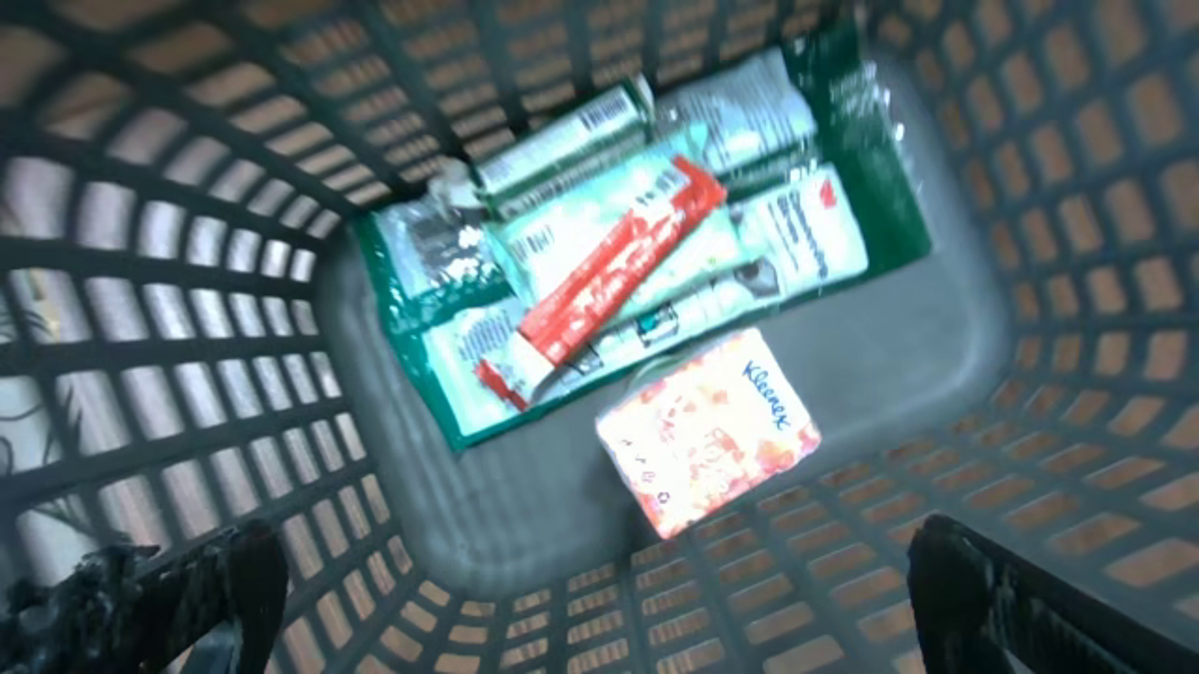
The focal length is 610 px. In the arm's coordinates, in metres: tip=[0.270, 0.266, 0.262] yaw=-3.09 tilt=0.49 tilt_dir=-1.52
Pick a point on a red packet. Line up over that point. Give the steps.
Red packet: pixel (684, 197)
Where the gripper would land: (598, 439)
Error right in the picture: about 0.041 m
Error up in the picture: about 0.110 m
Picture right, in the arm's axes = (cos(yaw), sin(yaw)) = (cos(-3.09), sin(-3.09)) = (-0.999, -0.052)
Picture up, in the arm's axes = (-sin(yaw), cos(yaw)) = (0.052, -0.999)
Move = error right * picture right + error up * picture up = 0.041 * (-0.999, -0.052) + 0.110 * (0.052, -0.999) = (-0.035, -0.112) m
Goal = tip + move = (0.270, 0.266) + (-0.035, -0.112) = (0.235, 0.154) m
Length of the move = sqrt((-0.035)^2 + (-0.112)^2) = 0.117 m
Already lined up (within 0.02 m)? 0.117 >= 0.02, so no
